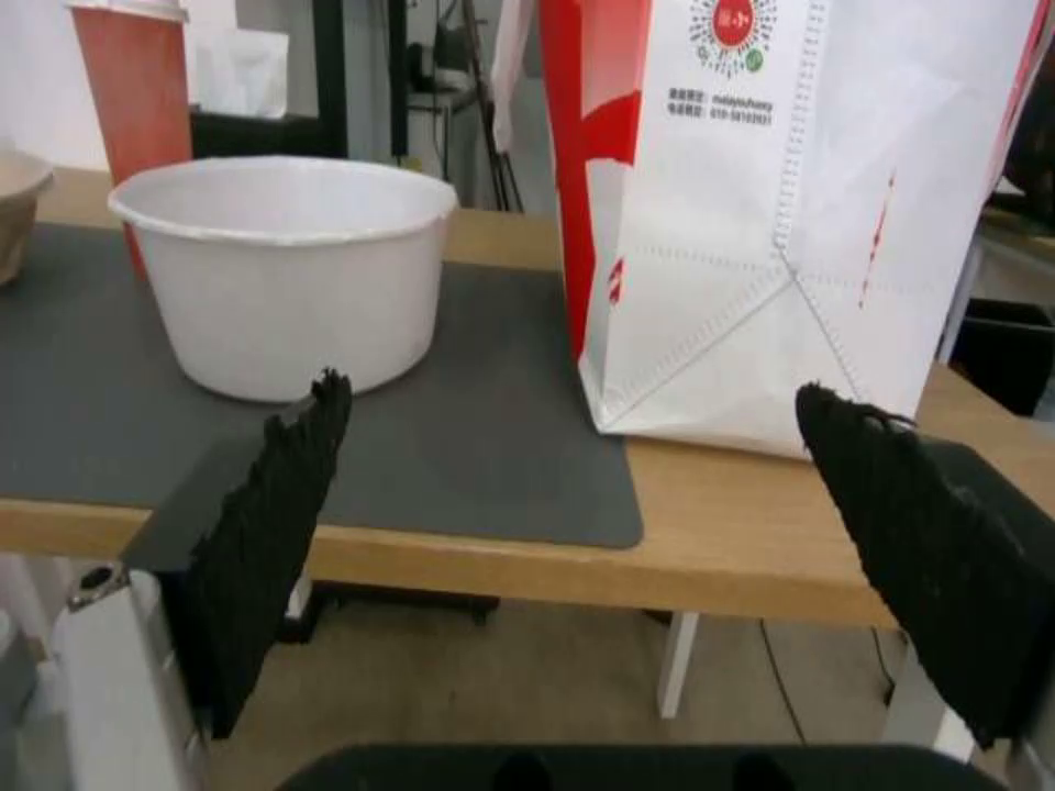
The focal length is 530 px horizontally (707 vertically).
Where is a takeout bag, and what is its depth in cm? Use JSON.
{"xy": [778, 166], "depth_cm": 31.0}
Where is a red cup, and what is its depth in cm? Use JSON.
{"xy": [130, 40], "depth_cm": 43.9}
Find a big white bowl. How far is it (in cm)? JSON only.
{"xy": [295, 265], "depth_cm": 31.0}
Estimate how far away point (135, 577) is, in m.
0.068
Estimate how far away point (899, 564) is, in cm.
9.2
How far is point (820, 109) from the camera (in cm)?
30.2
